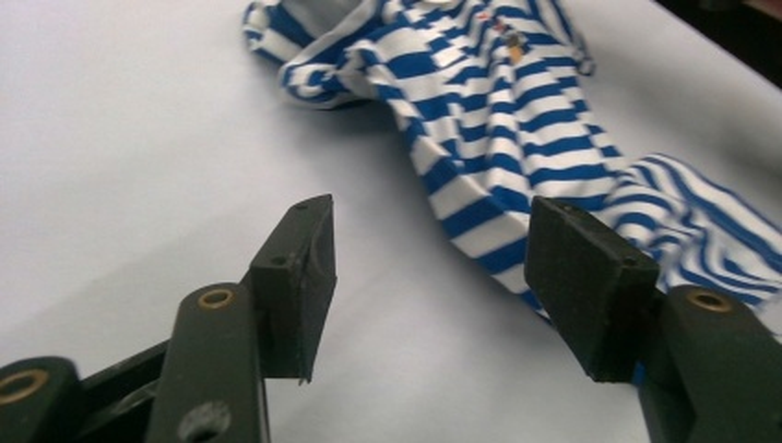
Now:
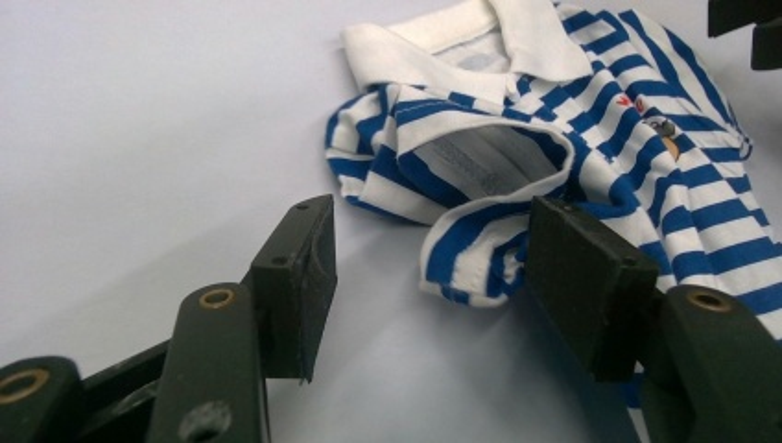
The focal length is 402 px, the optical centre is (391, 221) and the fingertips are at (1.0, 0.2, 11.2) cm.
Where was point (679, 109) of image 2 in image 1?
[530, 28]
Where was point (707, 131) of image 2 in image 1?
[549, 45]
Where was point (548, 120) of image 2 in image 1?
[425, 29]
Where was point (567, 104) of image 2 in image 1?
[443, 20]
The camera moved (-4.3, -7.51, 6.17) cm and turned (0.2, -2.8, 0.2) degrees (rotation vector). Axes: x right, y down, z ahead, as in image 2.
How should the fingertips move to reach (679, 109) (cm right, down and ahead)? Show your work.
Match in image 1: (530, 28)
Lens distortion: small
With the camera's turn undone = (530, 28) rotated by (-0.2, 2.8, -0.2) degrees = (551, 26)
Shift in x = 551 - 679 = -128 px
Pixels from centre = 551 - 391 = 160 px
Depth = (focal length · move right - pixels from centre · move ahead) / shift = (402 · (-4.3) - 160 · 6.17) / (-128) = (-1728.6 - 987.2) / (-128) = -2715.8 / (-128) = 21.2 cm
Right of the camera ≈ 15.4 cm
Down from the camera ≈ -6.0 cm
From the fingertips = (right, down, depth) - fingertips = (15.4, -6.0, 21.2) - (1.0, 0.2, 11.2) = (14.4, -6.2, 10.0) cm
Between the fingers? no
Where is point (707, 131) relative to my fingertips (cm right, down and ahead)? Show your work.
Match in image 1: (549, 45)
Lens distortion: small
With the camera's turn undone = (549, 45) rotated by (-0.2, 2.8, -0.2) degrees = (571, 42)
Shift in x = 571 - 707 = -136 px
Pixels from centre = 571 - 391 = 180 px
Depth = (focal length · move right - pixels from centre · move ahead) / shift = (402 · (-4.3) - 180 · 6.17) / (-136) = (-1728.6 - 1110.6) / (-136) = -2839.2 / (-136) = 20.9 cm
Right of the camera ≈ 16.6 cm
Down from the camera ≈ -4.7 cm
From the fingertips = (right, down, depth) - fingertips = (16.6, -4.7, 20.9) - (1.0, 0.2, 11.2) = (15.6, -4.9, 9.7) cm
Between the fingers? no
